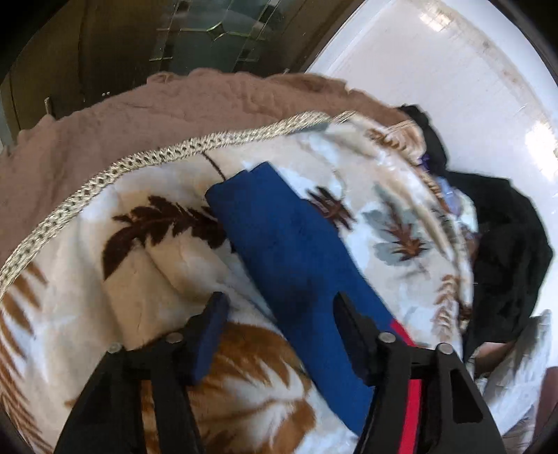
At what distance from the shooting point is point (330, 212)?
0.195 metres

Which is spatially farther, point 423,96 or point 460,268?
point 423,96

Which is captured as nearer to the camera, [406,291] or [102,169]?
[102,169]

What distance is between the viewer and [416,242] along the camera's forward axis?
0.850ft

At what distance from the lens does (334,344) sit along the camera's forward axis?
0.128m

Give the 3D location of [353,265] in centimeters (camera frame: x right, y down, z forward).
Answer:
(6.6, 2.1, 17.7)

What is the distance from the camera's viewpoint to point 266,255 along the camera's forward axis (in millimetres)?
137

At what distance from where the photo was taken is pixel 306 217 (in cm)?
16.9

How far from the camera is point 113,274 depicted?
0.088m

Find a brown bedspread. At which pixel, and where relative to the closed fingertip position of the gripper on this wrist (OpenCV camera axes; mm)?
(139, 115), offset (-113, -137, -5)

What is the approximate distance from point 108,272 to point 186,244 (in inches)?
1.91

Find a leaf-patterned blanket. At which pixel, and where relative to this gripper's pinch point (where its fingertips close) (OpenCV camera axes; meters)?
(156,262), offset (-0.066, -0.023, -0.028)

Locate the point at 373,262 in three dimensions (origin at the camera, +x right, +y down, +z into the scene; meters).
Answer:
(0.098, 0.022, 0.204)

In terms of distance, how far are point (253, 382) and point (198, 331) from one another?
45 mm

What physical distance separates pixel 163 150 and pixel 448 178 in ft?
1.957

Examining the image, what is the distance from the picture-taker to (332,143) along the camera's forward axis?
0.743 feet

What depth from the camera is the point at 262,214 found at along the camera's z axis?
148 millimetres

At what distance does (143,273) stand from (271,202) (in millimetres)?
100
